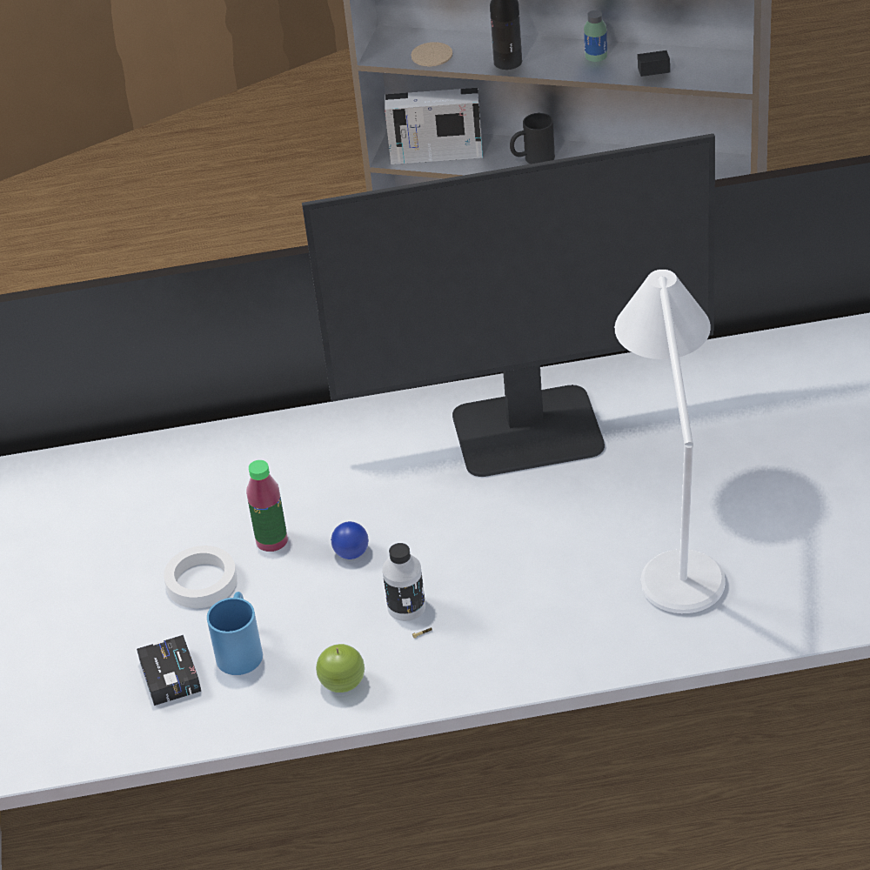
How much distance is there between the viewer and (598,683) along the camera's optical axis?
3.042 m

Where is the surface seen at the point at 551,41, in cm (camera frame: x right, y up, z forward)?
(24.6, 83.3, 459.9)

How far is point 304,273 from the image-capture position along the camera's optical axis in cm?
337.7

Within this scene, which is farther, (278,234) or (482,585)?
(278,234)

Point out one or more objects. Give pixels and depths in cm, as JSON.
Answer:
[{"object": "mug", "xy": [235, 635], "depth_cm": 305.2}, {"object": "ball", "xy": [350, 540], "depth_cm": 322.3}]

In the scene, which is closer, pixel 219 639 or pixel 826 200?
pixel 219 639

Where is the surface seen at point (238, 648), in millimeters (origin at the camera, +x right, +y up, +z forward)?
(-277, -302, 3071)

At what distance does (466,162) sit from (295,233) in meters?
0.523

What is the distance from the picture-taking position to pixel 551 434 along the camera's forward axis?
341.6 cm

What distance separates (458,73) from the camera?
178.73 inches

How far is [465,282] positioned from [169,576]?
0.620 m

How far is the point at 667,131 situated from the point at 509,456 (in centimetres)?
153.2

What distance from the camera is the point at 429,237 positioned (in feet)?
10.330

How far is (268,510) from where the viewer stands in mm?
3229

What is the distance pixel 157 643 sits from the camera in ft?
10.252

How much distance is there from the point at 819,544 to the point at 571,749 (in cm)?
83.9

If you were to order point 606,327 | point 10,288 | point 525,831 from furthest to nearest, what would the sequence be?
point 10,288, point 525,831, point 606,327

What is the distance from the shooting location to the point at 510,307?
326.0cm
